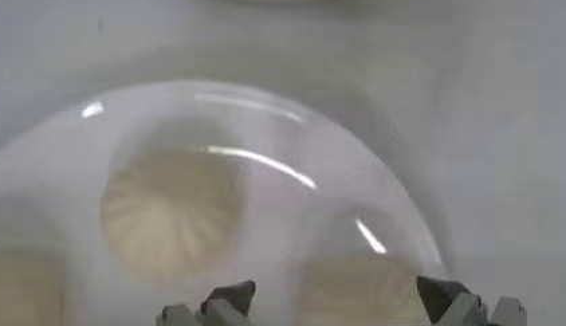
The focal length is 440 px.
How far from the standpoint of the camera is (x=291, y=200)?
30.0 centimetres

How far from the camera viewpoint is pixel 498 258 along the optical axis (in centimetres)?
30.0

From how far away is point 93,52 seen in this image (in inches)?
13.21

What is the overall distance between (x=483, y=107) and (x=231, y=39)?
0.202m

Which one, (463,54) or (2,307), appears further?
(463,54)

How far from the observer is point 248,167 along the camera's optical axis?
0.995 feet

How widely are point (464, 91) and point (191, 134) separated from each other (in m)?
0.211

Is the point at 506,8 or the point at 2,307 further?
the point at 506,8

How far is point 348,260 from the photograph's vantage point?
0.952 ft

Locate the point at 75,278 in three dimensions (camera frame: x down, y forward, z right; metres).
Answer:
(0.071, 0.279, -0.127)

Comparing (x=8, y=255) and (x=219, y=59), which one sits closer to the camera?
(x=8, y=255)

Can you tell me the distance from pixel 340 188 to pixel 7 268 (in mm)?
199

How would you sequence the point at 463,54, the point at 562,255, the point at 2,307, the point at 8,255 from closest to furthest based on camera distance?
the point at 2,307 < the point at 8,255 < the point at 562,255 < the point at 463,54

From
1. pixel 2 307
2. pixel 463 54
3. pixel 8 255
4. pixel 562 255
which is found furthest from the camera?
pixel 463 54

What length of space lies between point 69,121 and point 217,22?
0.432ft

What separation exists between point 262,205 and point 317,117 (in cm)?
7.0

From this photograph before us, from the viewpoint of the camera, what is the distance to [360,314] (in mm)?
280

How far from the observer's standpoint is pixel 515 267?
0.978 ft

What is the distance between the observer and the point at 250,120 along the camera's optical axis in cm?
30.1

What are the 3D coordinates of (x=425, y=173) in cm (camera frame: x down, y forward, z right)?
(0.8, 31.8, 10.6)

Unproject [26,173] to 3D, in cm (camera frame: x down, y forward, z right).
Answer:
(0.7, 28.0, -15.3)

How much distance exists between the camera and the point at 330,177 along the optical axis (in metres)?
0.299

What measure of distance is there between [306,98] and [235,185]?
8.6 cm
